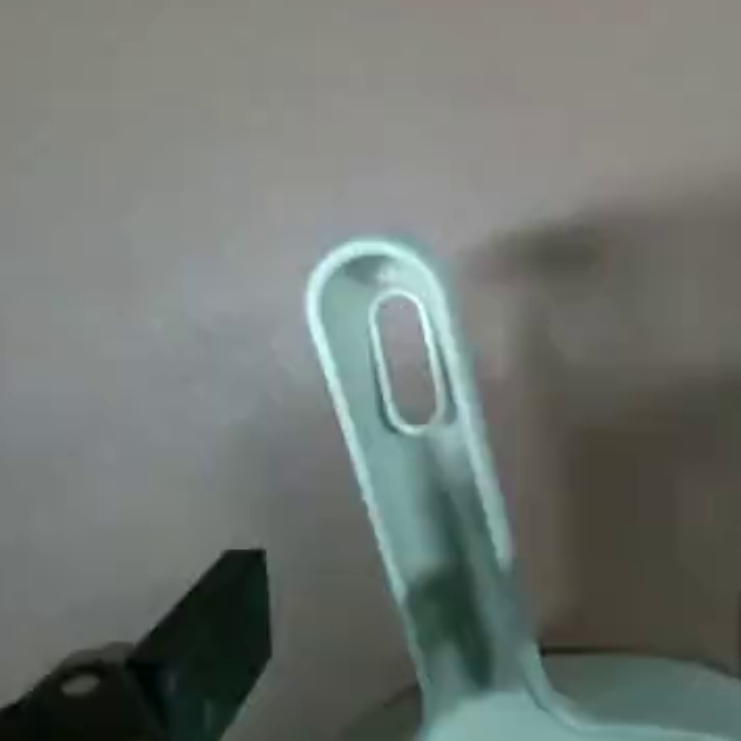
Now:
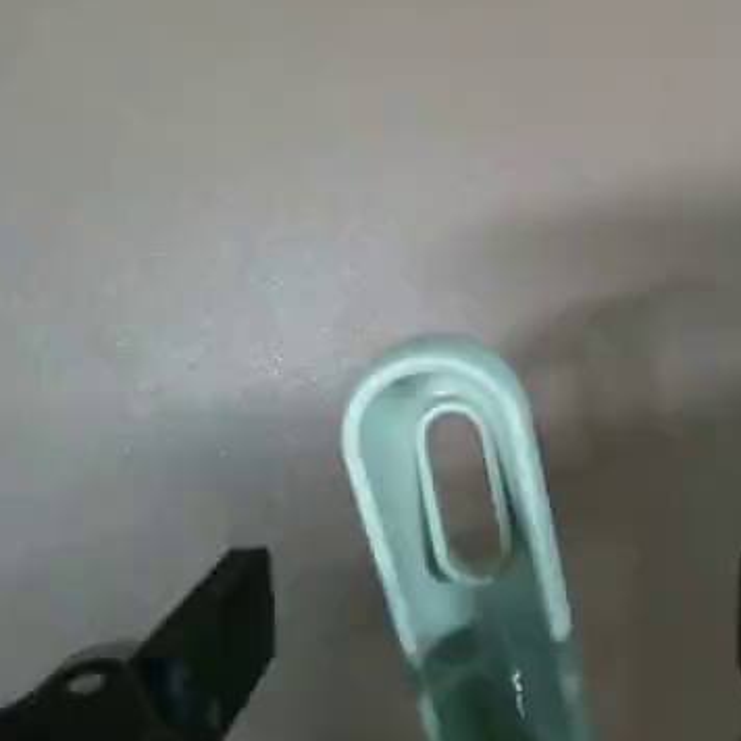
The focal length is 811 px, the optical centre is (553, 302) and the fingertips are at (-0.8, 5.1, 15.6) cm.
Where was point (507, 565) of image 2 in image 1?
[442, 420]
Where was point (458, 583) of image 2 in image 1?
[406, 435]
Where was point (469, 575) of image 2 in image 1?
[413, 426]
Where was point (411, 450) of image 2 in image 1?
[364, 324]
